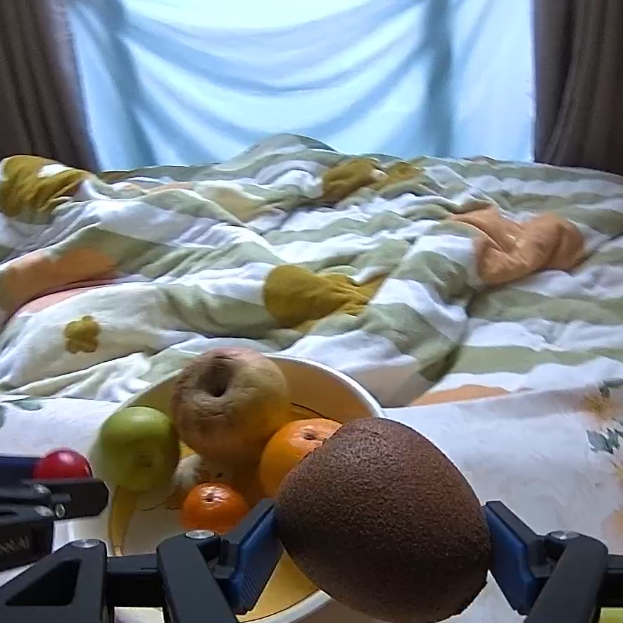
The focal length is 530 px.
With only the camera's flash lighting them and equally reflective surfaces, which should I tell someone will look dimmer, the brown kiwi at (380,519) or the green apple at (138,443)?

the green apple

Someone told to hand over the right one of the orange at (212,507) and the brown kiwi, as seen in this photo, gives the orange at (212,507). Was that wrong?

yes

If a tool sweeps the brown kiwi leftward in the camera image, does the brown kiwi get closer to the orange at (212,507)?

yes

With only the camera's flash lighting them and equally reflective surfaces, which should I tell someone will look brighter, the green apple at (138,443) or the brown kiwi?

the brown kiwi

